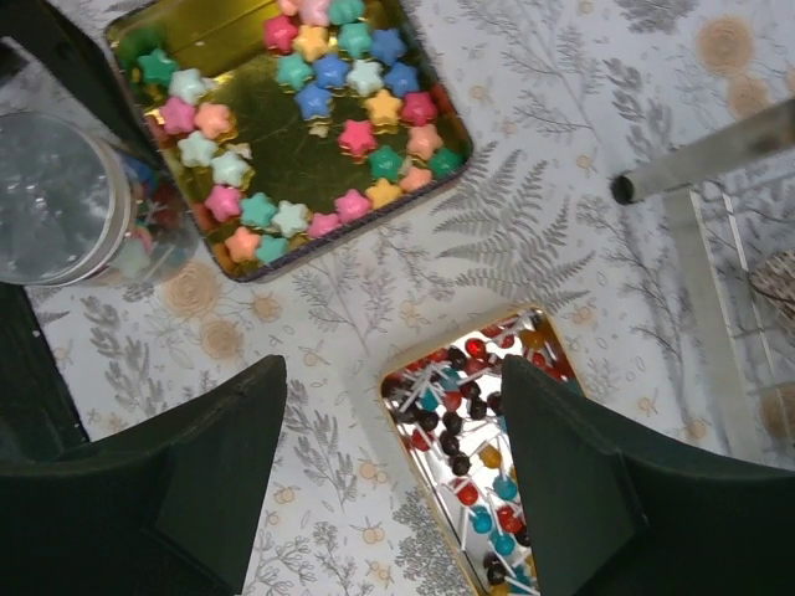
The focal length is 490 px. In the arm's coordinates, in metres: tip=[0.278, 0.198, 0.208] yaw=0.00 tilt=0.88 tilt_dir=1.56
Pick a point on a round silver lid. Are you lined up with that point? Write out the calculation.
Round silver lid: at (56, 189)
Spot straight below the gripper: (393, 332)
Gap right in the picture: about -0.163 m
Gap up in the picture: about 0.075 m
Picture right, in the arm's axes = (cos(yaw), sin(yaw)) = (cos(0.00), sin(0.00)) = (1.000, 0.000)
Picture up, in the arm's axes = (-sin(yaw), cos(yaw)) = (0.000, 1.000)
Move = gap right * picture right + gap up * picture up = -0.163 * (1.000, 0.000) + 0.075 * (0.000, 1.000) = (-0.163, 0.075) m
New position = tip + move = (0.278, 0.198) + (-0.163, 0.075) = (0.115, 0.273) m
Length of the move = sqrt((-0.163)^2 + 0.075^2) = 0.179 m
Lined up (within 0.02 m)? 0.179 >= 0.02, so no
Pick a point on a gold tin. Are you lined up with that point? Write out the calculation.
Gold tin: at (211, 36)
Spot straight below the gripper: (393, 332)
Gap right in the picture: about -0.123 m
Gap up in the picture: about 0.202 m
Picture right, in the arm's axes = (cos(yaw), sin(yaw)) = (cos(0.00), sin(0.00)) = (1.000, 0.000)
Picture up, in the arm's axes = (-sin(yaw), cos(yaw)) = (0.000, 1.000)
Move = gap right * picture right + gap up * picture up = -0.123 * (1.000, 0.000) + 0.202 * (0.000, 1.000) = (-0.123, 0.202) m
New position = tip + move = (0.278, 0.198) + (-0.123, 0.202) = (0.155, 0.400) m
Length of the move = sqrt((-0.123)^2 + 0.202^2) = 0.237 m
Lined up (within 0.02 m)? 0.237 >= 0.02, so no
